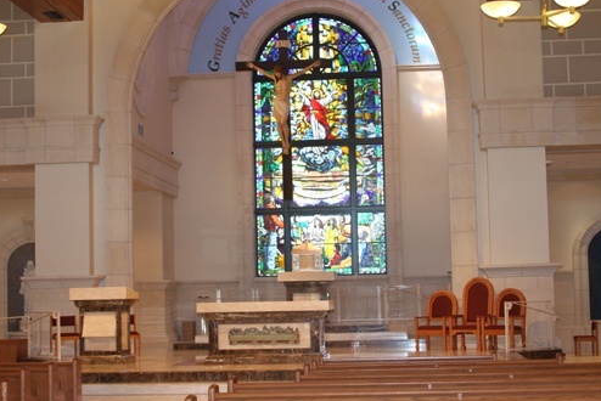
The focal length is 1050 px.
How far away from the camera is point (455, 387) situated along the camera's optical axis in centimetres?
558

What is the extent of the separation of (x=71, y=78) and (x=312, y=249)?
150 inches

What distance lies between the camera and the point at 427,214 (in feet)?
57.9

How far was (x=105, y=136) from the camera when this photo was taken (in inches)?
533

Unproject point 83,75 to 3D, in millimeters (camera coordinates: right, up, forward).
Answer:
(-2792, 1603, 13471)

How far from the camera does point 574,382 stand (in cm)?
567

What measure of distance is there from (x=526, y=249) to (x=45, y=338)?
5964 mm

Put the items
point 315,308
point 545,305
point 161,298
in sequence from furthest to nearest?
point 161,298 → point 545,305 → point 315,308

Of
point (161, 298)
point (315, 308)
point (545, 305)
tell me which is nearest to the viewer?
point (315, 308)

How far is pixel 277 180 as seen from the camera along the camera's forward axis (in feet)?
60.2

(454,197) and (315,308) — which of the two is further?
(454,197)

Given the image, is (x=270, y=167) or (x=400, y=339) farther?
(x=270, y=167)

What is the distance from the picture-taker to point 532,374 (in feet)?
20.9

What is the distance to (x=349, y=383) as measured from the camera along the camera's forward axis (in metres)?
5.94

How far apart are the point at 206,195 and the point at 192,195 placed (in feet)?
0.76

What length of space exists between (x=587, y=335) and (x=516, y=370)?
825 cm

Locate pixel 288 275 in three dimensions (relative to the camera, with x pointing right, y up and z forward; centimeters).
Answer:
(-14, -92, 1294)

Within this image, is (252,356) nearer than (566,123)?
Yes

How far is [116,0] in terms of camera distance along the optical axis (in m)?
13.8

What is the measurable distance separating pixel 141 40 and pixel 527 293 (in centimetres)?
588

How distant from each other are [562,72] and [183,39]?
736 cm

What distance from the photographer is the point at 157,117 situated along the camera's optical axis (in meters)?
17.0

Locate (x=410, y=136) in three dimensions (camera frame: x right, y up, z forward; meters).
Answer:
(1.86, 1.08, 17.78)
